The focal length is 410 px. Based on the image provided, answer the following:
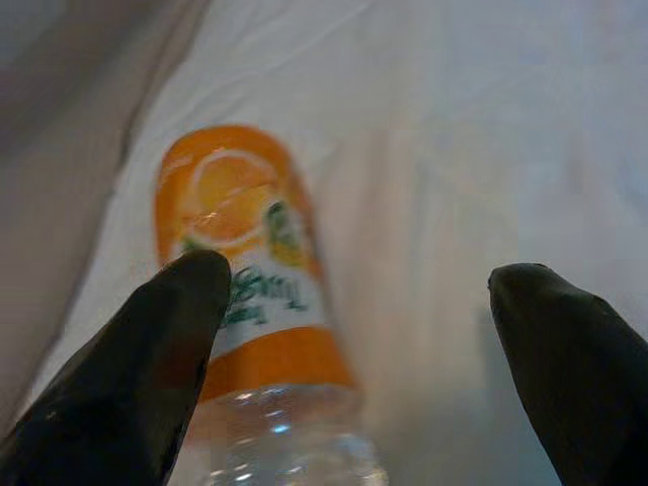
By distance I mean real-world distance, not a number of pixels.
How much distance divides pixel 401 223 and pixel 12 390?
0.549 ft

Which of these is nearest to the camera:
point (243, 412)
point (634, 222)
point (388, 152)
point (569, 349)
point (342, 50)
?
point (569, 349)

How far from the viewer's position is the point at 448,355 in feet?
0.411

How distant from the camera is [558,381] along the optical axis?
0.073 meters

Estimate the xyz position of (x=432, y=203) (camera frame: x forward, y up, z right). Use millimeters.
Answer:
(157, 17, 39)

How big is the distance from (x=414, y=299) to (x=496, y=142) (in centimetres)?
7.5

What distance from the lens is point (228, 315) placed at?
114mm

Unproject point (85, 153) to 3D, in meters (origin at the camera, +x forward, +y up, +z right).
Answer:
(0.232, 0.054, -0.138)

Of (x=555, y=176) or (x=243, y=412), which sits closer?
(x=243, y=412)

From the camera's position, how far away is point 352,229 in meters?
0.161

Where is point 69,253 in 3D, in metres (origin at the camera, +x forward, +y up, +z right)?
(0.201, -0.002, -0.127)

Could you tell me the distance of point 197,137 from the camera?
5.89 inches

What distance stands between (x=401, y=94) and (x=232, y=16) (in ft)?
0.587

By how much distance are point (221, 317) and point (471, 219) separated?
0.305ft

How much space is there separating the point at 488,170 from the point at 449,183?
1.6cm

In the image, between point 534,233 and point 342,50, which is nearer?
point 534,233

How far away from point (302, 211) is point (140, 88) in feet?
0.658

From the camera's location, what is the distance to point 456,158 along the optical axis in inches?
6.53

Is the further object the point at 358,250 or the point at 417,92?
the point at 417,92

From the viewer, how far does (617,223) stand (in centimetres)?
13.2

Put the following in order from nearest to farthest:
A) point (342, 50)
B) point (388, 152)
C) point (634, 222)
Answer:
point (634, 222), point (388, 152), point (342, 50)

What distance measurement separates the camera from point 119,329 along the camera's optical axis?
6.5cm

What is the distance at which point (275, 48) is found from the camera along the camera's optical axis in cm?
25.7
